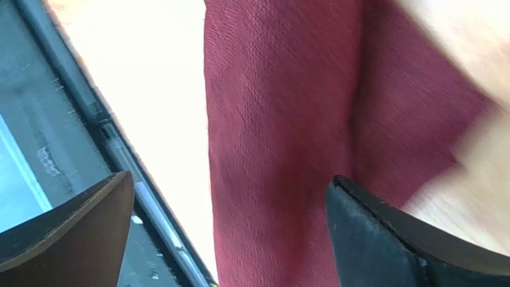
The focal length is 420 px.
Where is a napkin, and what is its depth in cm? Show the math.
Pixel: (277, 96)
Endpoints: (208, 145), (487, 109)
Size in the image = √((487 − 208)² + (145 − 109)²) = 281 px
True size ≈ 9.6 cm
Depth = focal length × true size / size in the image = 420 × 9.6 / 281 = 14.3 cm
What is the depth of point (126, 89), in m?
0.256
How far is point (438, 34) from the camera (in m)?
0.133
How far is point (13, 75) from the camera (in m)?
0.347
